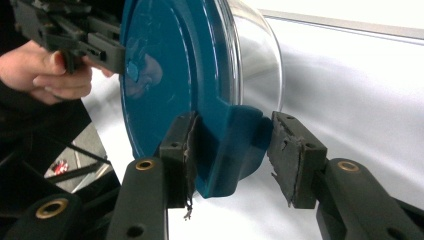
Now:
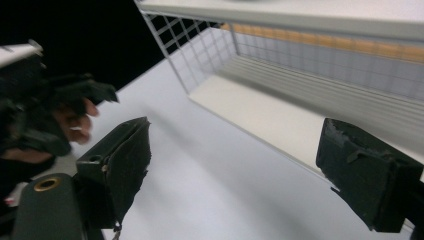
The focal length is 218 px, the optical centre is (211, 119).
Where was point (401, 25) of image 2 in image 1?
out of view
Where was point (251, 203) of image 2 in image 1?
[350, 129]
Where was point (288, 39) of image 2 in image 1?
out of view
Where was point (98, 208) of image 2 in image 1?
on the gripper
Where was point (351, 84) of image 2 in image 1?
out of view
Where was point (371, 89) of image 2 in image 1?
out of view
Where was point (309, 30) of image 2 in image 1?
out of view
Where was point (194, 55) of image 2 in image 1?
out of view
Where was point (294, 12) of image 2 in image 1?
out of view
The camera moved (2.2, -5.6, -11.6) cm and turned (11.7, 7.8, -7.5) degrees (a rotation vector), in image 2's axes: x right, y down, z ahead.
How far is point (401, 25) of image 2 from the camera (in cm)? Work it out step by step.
Match in image 1: out of view, so can't triangulate
Estimated depth ≈ 10.8 cm
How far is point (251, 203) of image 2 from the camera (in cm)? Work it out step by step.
Match in image 1: (350, 129)
Lens distortion: small
Without the rotation = (350, 129) rotated by (-11.7, -7.8, 7.5) degrees = (310, 188)
Disparity in x = 310 − 251 = 59 px
Pixels from centre = 310 − 211 = 99 px
Depth = (focal length × move right − pixels from centre × move ahead) / disparity = (218 × 2.2 − 99 × (-11.6)) / 59 = (479.6 − (-1148.4)) / 59 = 1628 / 59 = 27.6 cm
